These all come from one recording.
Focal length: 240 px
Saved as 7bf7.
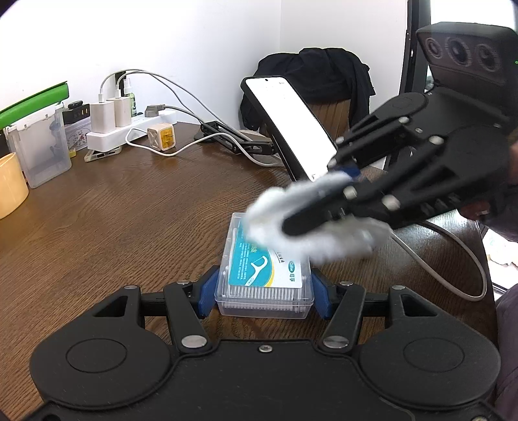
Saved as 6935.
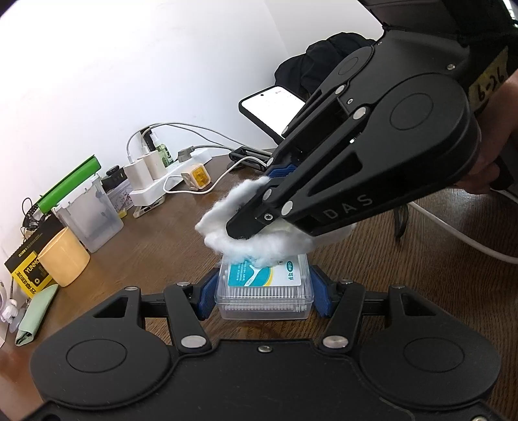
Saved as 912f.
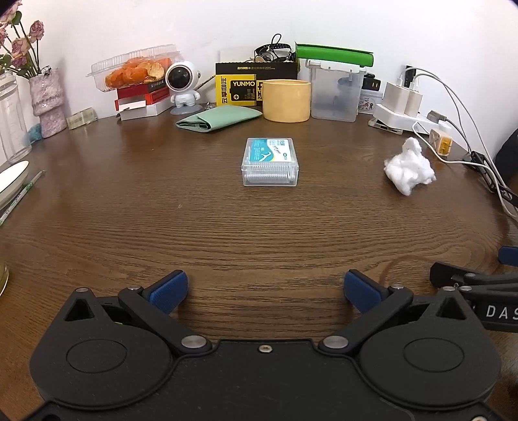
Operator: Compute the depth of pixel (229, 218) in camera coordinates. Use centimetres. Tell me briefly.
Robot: 21.4 centimetres.
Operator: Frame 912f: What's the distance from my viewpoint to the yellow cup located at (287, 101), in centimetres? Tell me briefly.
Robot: Roughly 40.3 centimetres from the viewpoint.
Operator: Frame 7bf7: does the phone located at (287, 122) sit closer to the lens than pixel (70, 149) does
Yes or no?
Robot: Yes.
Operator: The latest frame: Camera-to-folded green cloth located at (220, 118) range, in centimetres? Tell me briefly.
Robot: 39.3 centimetres, roughly.
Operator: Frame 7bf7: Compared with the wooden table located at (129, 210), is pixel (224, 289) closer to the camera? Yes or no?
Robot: Yes.
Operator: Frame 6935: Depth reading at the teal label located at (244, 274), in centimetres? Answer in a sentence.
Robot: The camera is 13.8 centimetres from the teal label located at (244, 274).
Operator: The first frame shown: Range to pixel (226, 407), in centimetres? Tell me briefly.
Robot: 3.9 centimetres from the camera.
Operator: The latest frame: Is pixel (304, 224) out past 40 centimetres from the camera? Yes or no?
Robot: No.
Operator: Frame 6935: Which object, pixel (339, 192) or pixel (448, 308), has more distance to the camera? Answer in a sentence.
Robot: Pixel (448, 308) is further away.
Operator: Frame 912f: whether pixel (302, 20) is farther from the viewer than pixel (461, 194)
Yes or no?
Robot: Yes.
